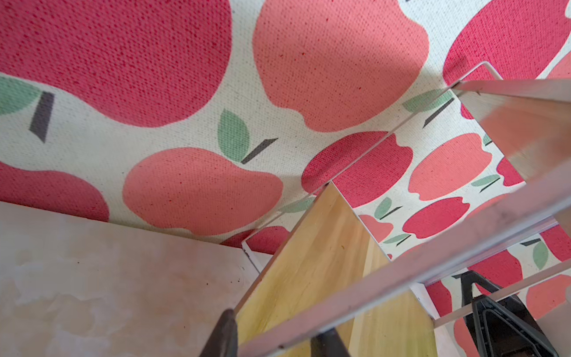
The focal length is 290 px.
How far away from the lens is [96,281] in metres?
0.269

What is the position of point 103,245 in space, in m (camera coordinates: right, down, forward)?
(-0.180, 0.060, 0.289)

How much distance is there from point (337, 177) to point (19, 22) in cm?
33.7

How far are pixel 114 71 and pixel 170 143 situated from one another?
0.251ft

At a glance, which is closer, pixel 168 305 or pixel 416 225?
pixel 168 305

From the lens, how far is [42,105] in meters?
0.195

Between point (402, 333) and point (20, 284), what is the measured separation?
0.328m

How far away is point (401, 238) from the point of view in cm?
67.6

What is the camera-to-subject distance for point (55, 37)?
0.545ft

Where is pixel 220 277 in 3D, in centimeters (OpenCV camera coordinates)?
(-8.4, 11.4, 37.6)

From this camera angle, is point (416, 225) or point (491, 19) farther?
point (416, 225)

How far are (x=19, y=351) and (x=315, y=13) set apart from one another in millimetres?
310

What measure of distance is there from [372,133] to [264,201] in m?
0.154

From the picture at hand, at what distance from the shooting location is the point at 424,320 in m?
0.354

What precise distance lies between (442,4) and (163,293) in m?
0.365

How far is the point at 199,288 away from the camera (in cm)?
34.5

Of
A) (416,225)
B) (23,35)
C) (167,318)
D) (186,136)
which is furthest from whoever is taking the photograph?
(416,225)

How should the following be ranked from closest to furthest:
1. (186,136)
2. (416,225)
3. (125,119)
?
(125,119) < (186,136) < (416,225)

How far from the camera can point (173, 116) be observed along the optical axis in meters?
0.238

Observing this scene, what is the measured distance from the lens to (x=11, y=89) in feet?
0.593

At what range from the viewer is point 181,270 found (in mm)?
340

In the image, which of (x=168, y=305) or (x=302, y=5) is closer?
(x=302, y=5)

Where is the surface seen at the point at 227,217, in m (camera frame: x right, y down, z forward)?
(-0.077, 0.045, 0.381)
